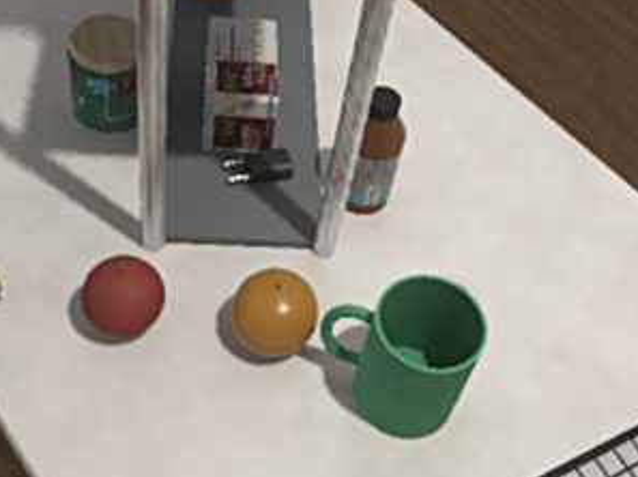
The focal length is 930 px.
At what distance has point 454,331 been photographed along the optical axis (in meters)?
0.733

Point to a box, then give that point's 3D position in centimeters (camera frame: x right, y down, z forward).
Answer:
(241, 84), at (-7.0, -14.0, 83.7)

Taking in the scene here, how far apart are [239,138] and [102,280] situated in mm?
214

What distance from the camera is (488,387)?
0.773 m

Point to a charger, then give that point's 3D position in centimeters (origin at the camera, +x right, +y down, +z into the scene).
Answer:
[265,166], at (-4.9, -6.7, 84.8)

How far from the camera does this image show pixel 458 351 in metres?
0.737

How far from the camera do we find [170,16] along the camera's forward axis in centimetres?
100.3

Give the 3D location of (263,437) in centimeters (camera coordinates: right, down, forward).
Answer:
(-4.3, 15.1, 72.1)

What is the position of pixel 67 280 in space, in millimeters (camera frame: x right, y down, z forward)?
(-210, 34, 783)

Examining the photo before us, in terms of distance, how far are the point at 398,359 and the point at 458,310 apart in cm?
8.3

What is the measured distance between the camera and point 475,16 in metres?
2.514

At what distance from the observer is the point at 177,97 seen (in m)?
0.914

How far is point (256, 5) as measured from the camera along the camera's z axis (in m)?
1.017

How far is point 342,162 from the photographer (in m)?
0.728
